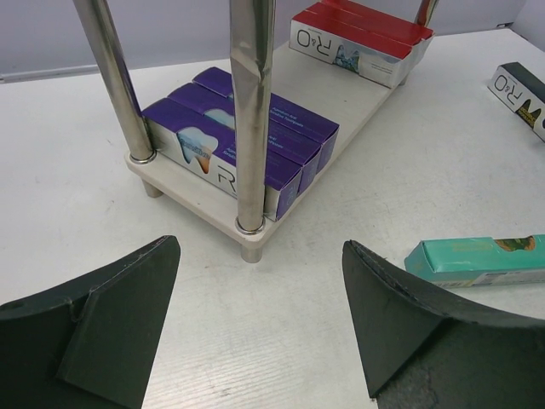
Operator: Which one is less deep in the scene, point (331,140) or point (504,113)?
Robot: point (331,140)
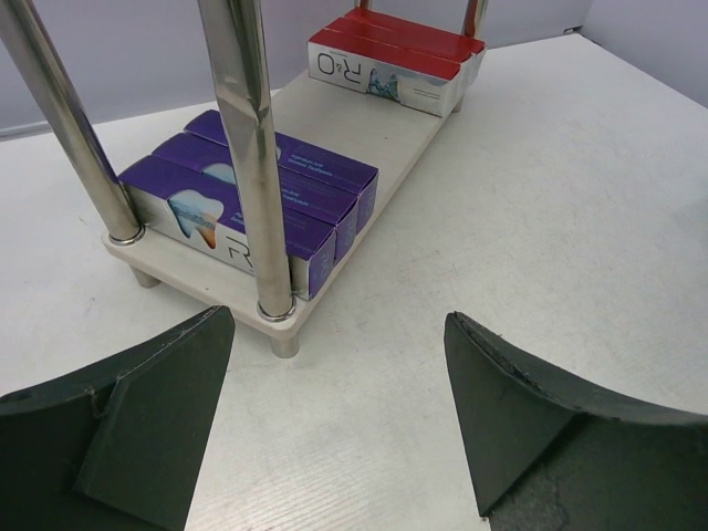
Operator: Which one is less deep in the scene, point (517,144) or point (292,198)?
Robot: point (292,198)
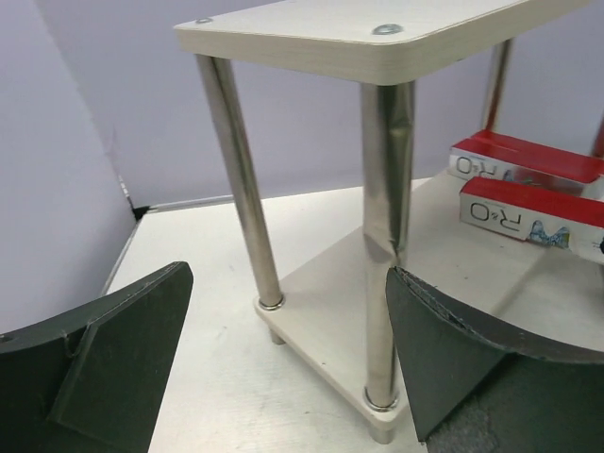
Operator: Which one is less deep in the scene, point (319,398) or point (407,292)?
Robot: point (407,292)
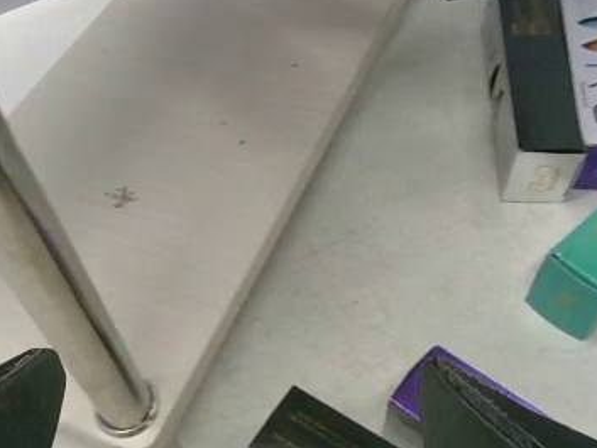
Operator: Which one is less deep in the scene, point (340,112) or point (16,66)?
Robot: point (340,112)
